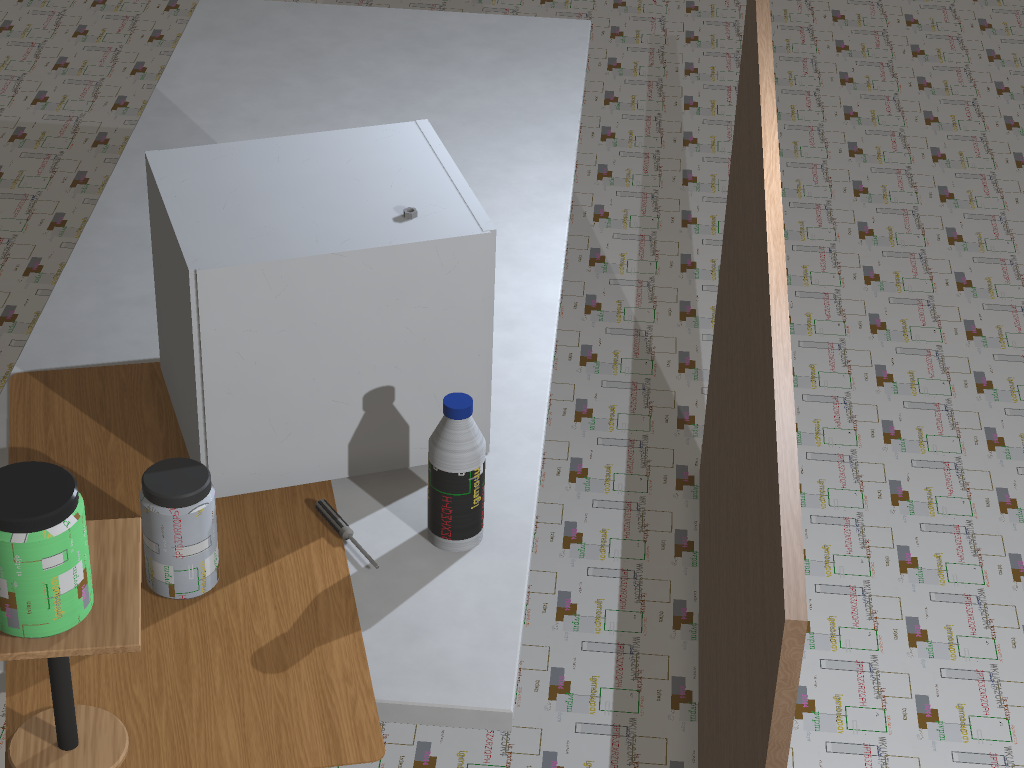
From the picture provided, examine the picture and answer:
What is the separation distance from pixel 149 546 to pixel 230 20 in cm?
138.9

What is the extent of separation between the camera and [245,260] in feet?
6.80

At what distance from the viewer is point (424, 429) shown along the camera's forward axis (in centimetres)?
224.5

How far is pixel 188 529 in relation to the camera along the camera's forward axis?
79.39 inches

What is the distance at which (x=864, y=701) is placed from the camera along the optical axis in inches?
127.98

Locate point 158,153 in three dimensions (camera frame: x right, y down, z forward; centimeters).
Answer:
(-38.0, -24.8, 225.3)

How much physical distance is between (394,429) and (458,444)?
167mm

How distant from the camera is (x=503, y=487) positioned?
7.362 feet

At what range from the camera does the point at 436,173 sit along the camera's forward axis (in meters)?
2.24

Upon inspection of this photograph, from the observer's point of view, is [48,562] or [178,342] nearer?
[48,562]

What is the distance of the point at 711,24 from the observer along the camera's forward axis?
5369 millimetres

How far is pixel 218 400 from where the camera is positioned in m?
2.14

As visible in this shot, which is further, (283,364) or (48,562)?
(283,364)

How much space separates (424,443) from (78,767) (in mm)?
563

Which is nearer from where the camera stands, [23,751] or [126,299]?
[23,751]

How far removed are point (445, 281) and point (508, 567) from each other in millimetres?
299

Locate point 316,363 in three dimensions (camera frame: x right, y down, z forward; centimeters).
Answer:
(-20.1, -2.1, 215.5)
